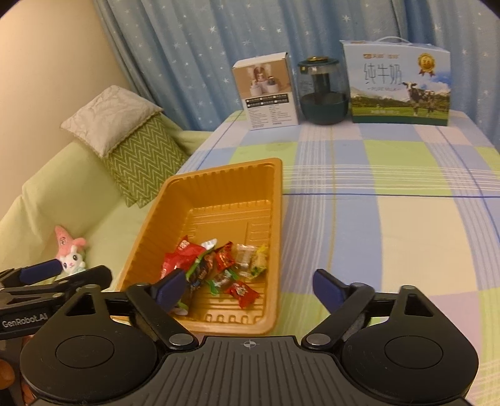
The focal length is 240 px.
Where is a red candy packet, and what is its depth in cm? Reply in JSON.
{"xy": [240, 291], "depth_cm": 27.1}
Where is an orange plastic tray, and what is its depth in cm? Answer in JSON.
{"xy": [233, 203], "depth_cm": 41.0}
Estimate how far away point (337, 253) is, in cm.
28.8
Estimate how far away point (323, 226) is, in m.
0.326
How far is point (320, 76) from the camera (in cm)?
44.8
